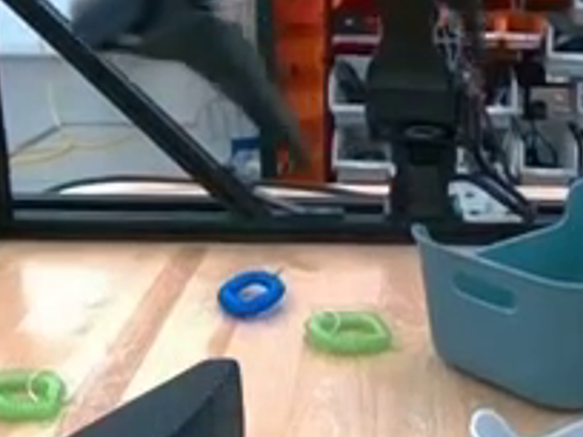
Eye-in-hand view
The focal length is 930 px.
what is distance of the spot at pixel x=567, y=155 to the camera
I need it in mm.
2323

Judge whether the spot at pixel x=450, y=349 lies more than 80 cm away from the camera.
No.

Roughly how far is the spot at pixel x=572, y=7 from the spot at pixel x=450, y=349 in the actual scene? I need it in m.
1.808

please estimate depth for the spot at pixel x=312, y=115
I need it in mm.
2688

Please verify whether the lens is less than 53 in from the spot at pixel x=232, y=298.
Yes.

